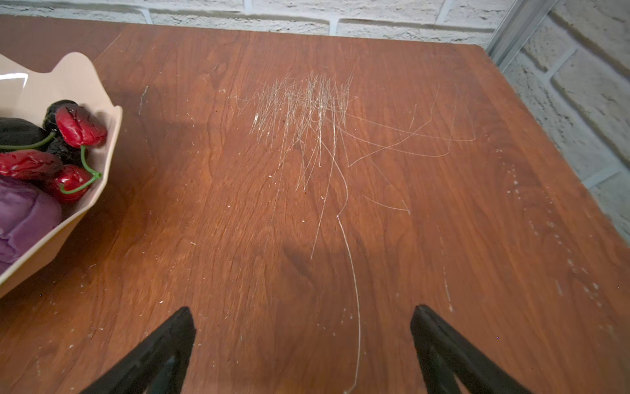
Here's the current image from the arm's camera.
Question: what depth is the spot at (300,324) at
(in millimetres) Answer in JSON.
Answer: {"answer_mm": 156}

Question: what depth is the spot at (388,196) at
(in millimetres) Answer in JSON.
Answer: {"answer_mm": 214}

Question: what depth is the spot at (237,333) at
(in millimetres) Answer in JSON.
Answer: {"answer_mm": 152}

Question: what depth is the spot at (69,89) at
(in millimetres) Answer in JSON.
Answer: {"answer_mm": 202}

